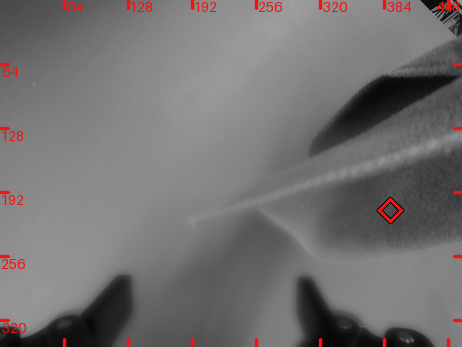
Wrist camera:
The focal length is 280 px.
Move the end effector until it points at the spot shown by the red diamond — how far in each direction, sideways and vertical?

Right 9.2 cm / up 4.7 cm

